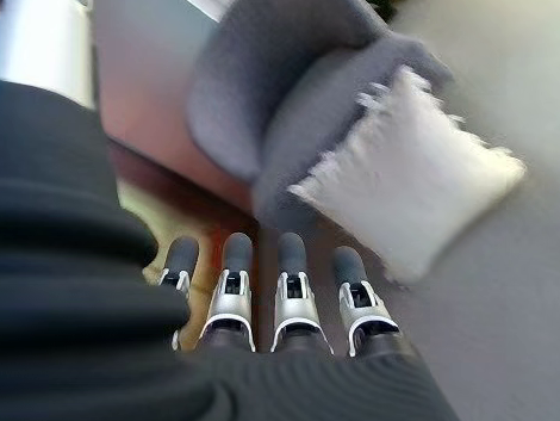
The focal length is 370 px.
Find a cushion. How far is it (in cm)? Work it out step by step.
Location: (409, 178)
Endpoints: (357, 238), (456, 123)
Apparent span = √((456 − 357)² + (238 − 123)²) = 152 px
Real span ≈ 36.0 cm
Depth = focal length × real span / apparent span = 370 × 36.0 / 152 = 87.6 cm
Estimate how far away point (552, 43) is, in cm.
106.5
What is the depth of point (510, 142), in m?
0.989
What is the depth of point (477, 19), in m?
1.416
